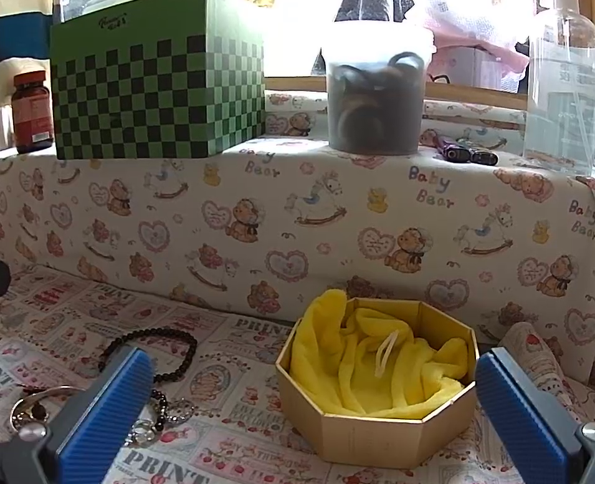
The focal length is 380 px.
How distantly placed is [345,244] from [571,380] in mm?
231

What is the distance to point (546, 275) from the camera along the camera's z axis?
10.28 inches

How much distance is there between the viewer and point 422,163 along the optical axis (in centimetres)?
26.2

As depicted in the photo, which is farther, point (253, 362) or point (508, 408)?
point (253, 362)

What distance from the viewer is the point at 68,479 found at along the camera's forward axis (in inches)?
2.18

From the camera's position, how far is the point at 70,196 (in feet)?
1.151

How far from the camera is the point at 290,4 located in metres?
0.671

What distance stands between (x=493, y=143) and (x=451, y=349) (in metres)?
0.217

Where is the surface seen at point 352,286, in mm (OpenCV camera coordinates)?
(45, 36, 306)

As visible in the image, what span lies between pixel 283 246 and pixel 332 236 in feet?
0.134

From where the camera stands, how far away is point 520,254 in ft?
0.853

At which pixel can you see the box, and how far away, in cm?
(380, 436), 16.9 cm

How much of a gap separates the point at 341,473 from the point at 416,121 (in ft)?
0.838

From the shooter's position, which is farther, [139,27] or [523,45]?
[523,45]

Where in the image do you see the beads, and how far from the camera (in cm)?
(156, 348), 27.8 cm

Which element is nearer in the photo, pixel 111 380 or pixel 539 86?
pixel 111 380

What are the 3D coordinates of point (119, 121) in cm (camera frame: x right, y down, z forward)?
(-14.7, -9.8, 27.8)

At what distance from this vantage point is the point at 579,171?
0.835ft

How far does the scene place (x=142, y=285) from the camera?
0.368 metres
